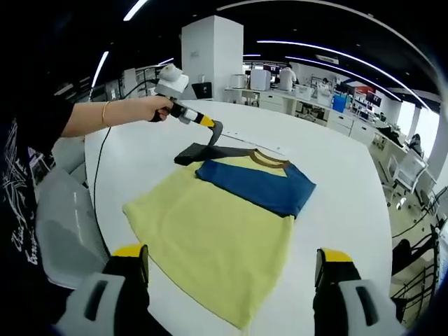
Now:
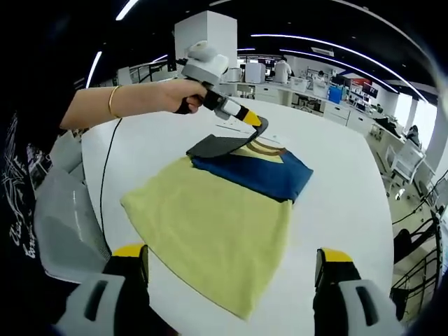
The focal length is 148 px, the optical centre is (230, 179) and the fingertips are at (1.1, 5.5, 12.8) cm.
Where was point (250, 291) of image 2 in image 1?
[248, 303]
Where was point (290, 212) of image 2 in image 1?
[291, 228]
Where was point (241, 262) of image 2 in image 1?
[240, 274]
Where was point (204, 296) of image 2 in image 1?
[203, 306]
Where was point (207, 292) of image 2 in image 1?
[206, 302]
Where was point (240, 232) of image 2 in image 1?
[241, 246]
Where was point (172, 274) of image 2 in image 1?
[172, 282]
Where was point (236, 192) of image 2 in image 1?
[238, 205]
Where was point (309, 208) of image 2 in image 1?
[311, 223]
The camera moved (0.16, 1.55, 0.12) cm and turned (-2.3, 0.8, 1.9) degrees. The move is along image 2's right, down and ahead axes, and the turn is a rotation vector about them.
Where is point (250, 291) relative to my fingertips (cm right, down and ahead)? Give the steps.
Match in image 1: (248, 303)
Lens distortion: too large to triangulate
Estimated depth ~ 16.9 cm
Right of the camera ~ 2.9 cm
Down from the camera ~ 16.4 cm
Offset = (right, down, depth) - fingertips = (2.9, 16.4, 16.9) - (1.1, 5.5, 12.8) = (1.8, 10.9, 4.1) cm
Would closing now pinch that exact spot? no
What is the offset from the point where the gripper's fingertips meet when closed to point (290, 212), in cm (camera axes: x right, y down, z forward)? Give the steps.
Match in image 1: (291, 228)
Lens distortion: small
Without the rotation = (291, 228) rotated by (2.3, -0.8, -1.9) degrees = (289, 219)
Parallax in y = 219 - 212 = 7 px, too small to triangulate
Estimated depth ~ 26.5 cm
Right of the camera ~ 11.6 cm
Down from the camera ~ 6.4 cm
Offset = (right, down, depth) - fingertips = (11.6, 6.4, 26.5) - (1.1, 5.5, 12.8) = (10.5, 0.9, 13.7) cm
Would closing now pinch that exact spot? no
